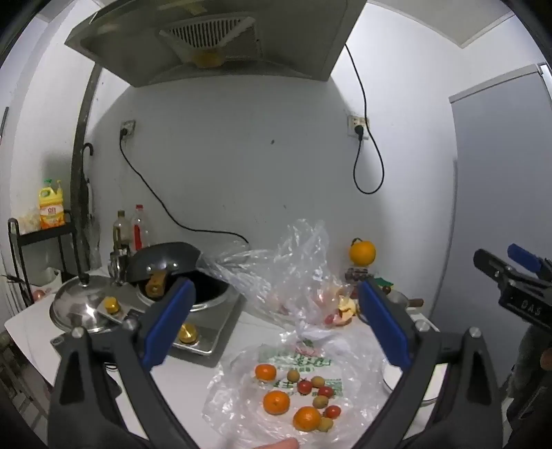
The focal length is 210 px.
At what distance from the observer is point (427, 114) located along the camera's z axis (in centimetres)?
71.3

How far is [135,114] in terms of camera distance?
723 mm

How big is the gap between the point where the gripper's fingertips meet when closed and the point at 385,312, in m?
0.07

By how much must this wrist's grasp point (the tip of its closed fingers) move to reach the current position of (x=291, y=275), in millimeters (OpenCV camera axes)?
(42, 89, 366)

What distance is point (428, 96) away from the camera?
69.6cm

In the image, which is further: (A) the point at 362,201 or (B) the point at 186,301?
(A) the point at 362,201

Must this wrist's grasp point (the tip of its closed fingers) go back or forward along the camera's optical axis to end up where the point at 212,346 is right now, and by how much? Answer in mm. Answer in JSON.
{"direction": "forward", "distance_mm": 209}

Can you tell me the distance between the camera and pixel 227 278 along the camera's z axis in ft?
1.83

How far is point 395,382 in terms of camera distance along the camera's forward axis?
0.28 m

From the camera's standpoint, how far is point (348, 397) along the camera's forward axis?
0.28 m

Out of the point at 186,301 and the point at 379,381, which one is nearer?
the point at 186,301

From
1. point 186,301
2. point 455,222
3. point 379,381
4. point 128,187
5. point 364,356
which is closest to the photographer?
point 186,301

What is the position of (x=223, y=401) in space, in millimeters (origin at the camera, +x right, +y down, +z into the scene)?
(-86, 303, 256)

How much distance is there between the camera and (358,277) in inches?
27.51

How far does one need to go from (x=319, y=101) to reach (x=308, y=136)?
16.4cm

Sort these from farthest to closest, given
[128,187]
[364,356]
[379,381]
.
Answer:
[128,187] → [364,356] → [379,381]

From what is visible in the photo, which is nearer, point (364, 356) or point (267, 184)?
point (364, 356)

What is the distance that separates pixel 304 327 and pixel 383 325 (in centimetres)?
39.9

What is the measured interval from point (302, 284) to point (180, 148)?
0.68 meters

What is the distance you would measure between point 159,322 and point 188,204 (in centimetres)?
77.3

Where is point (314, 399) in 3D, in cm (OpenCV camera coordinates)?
(7.0, 30.6, 26.7)

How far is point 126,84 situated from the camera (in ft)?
2.28

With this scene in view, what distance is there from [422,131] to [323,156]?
524mm

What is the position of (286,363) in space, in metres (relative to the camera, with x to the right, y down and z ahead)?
(0.026, 0.303, 0.383)

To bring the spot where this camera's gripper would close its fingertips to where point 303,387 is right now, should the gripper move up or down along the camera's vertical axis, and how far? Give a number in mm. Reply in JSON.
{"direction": "down", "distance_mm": 263}

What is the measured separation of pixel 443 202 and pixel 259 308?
938 millimetres

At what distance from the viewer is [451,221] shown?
2.562ft
